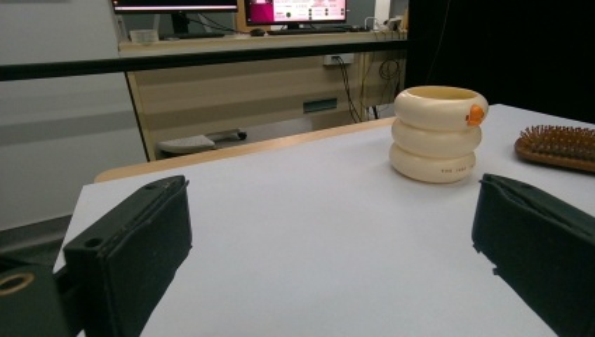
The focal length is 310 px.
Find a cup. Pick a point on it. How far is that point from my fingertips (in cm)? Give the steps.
Where the fingertips would meet: at (323, 188), depth ≈ 11.4 cm
Cup: at (437, 132), depth ≈ 33.5 cm
Ahead = object depth − fingertip depth = 33.5 − 11.4 = 22.1 cm
Right of the fingertips ≈ 14.4 cm
Down from the fingertips ≈ -4.7 cm
Total distance = √(ahead² + right² + down²) = √(22.1² + 14.4² + (-4.7)²) = 26.8 cm
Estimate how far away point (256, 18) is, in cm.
168.1
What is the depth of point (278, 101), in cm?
157.8
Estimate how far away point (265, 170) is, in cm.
41.3
